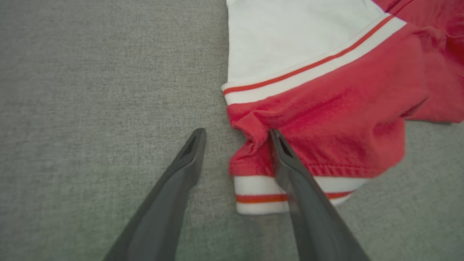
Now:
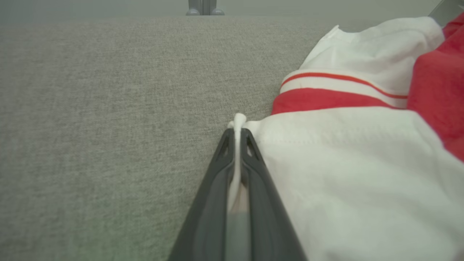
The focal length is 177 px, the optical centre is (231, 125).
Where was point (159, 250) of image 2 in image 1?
[156, 33]
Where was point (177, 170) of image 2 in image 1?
[169, 10]
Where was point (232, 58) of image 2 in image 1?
out of view
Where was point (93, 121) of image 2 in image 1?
out of view
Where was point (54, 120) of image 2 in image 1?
out of view
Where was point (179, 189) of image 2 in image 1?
[170, 16]
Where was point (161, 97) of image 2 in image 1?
out of view
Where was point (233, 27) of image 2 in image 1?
out of view
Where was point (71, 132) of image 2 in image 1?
out of view
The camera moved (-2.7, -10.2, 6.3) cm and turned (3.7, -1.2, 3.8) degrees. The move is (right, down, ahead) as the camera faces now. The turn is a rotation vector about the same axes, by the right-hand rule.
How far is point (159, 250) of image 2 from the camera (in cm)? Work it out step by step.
Same point in image 1: (156, 33)
Lens distortion: small
With the camera's turn undone = (156, 33) rotated by (-3.7, 1.2, -3.8) degrees = (157, 53)
Shift in y = 53 - 250 = -197 px
Pixels from centre = 53 - 125 = -72 px
Depth = (focal length × move down - pixels from centre × move ahead) / shift = (177 × (-10.2) - (-72) × 6.3) / (-197) = (-1805.4 - (-453.6)) / (-197) = -1351.8 / (-197) = 6.9 cm
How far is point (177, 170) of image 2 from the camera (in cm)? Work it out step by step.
Same point in image 1: (169, 10)
Lens distortion: small
With the camera's turn undone = (169, 10) rotated by (-3.7, 1.2, -3.8) degrees = (169, 30)
Shift in y = 30 - 170 = -140 px
Pixels from centre = 30 - 125 = -95 px
Depth = (focal length × move down - pixels from centre × move ahead) / shift = (177 × (-10.2) - (-95) × 6.3) / (-140) = (-1805.4 - (-598.5)) / (-140) = -1206.9 / (-140) = 8.6 cm
